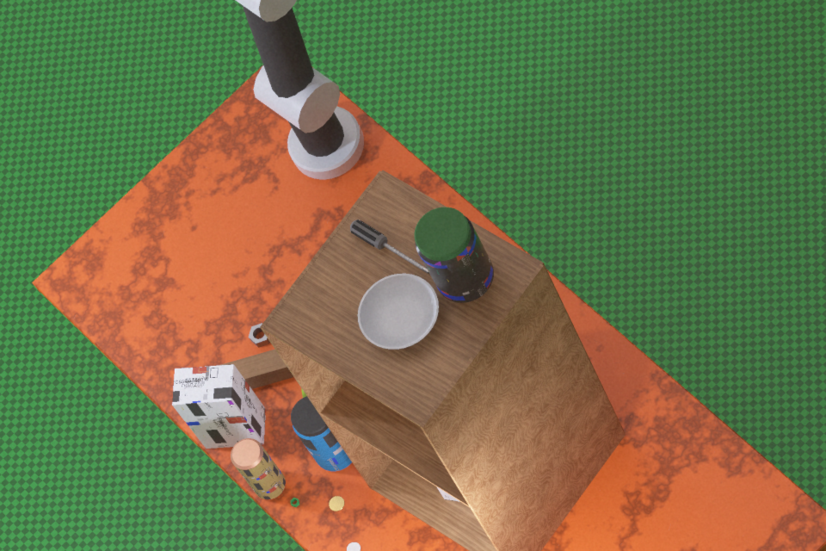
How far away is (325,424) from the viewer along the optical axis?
499.2cm

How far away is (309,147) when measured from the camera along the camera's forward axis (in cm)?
532.3

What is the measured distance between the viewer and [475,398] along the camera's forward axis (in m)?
4.53

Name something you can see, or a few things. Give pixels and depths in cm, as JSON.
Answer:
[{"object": "jar", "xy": [453, 255], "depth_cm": 438.1}, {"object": "bowl", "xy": [397, 311], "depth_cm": 451.9}]

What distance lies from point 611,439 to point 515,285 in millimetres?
574

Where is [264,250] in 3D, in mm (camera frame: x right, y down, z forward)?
(-245, -41, 5333)

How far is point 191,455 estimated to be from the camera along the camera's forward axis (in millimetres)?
6085

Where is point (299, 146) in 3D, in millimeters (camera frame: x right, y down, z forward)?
(-188, -214, 5363)

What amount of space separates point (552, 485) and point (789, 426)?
103.2cm

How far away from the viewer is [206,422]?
5.10m

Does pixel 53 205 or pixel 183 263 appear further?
pixel 53 205

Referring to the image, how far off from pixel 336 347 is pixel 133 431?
66.21 inches

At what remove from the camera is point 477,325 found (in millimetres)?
4484

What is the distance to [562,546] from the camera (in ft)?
16.32

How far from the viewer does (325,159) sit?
534.0 cm

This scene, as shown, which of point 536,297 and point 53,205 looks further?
point 53,205

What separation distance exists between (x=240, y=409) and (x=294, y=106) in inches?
19.61

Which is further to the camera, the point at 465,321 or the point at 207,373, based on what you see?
the point at 207,373
